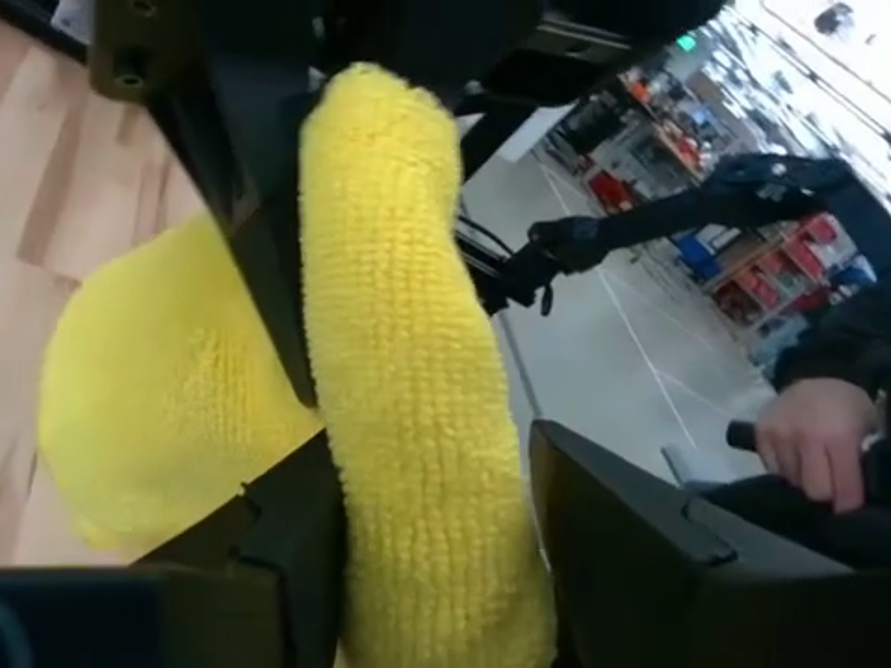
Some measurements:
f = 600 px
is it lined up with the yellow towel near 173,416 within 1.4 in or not No.
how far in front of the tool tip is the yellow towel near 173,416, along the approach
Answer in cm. 1.8 cm.
